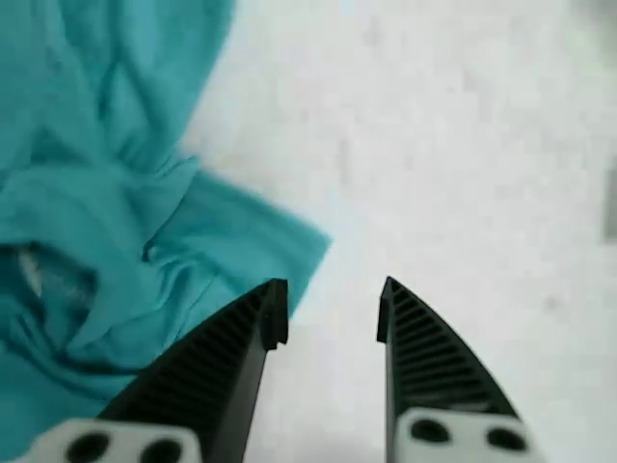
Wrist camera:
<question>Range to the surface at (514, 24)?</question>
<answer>About 15.2 centimetres.</answer>
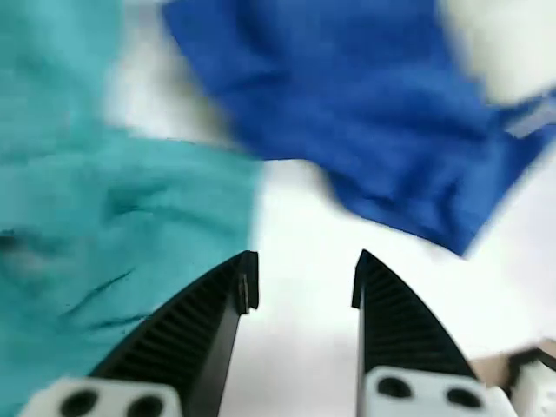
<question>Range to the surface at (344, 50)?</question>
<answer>About 16.1 centimetres.</answer>
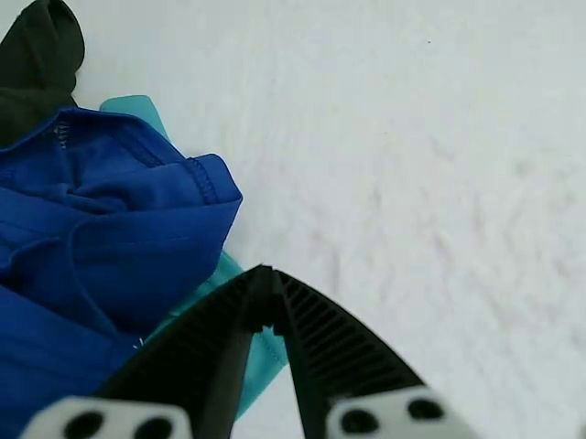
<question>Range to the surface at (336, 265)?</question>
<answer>About 20.6 centimetres.</answer>
